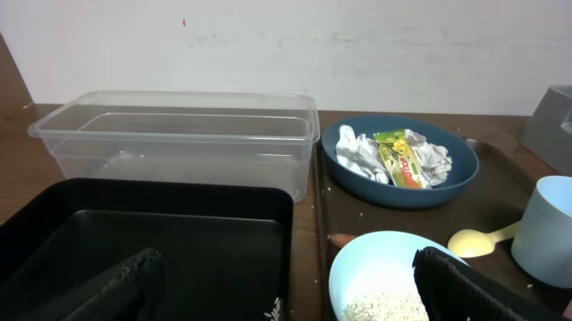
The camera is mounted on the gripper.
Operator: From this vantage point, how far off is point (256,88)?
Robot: approx. 23.6 inches
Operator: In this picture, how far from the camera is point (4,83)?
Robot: approx. 22.2 inches
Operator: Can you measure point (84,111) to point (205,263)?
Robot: approx. 11.0 inches
